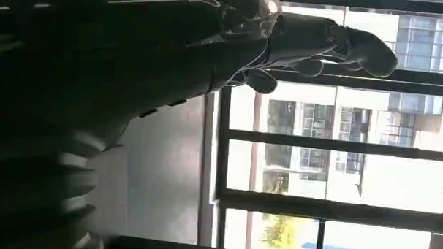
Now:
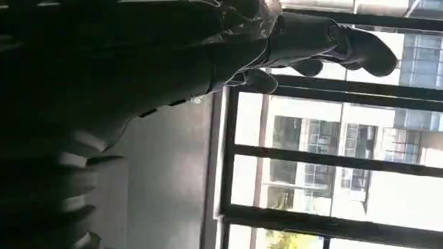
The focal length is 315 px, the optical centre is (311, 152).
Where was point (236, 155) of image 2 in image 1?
[231, 140]
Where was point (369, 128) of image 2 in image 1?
[363, 112]
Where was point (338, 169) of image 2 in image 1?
[333, 153]
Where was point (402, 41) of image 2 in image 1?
[397, 24]
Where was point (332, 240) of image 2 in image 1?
[327, 223]
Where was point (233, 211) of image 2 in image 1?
[229, 195]
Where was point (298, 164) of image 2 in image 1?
[293, 148]
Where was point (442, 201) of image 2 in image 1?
[435, 184]
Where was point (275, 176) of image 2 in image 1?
[270, 160]
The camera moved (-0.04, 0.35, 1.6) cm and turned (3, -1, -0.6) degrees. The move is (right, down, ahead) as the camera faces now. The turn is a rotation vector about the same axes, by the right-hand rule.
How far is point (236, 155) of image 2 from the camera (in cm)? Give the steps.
Match in image 1: (231, 140)
Lens distortion: small
Corrected for the turn = (231, 140) rotated by (-3, 1, 0.6) degrees = (237, 156)
Disparity in x = 237 - 236 = 1 px, too small to triangulate
Depth by eye ≈ 293.8 cm
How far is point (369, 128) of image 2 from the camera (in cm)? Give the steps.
Match in image 1: (363, 112)
Lens distortion: small
Corrected for the turn = (363, 112) rotated by (-3, 1, 0.6) degrees = (369, 129)
Disparity in y = 129 - 128 = 1 px, too small to triangulate
Depth by eye ≈ 269.5 cm
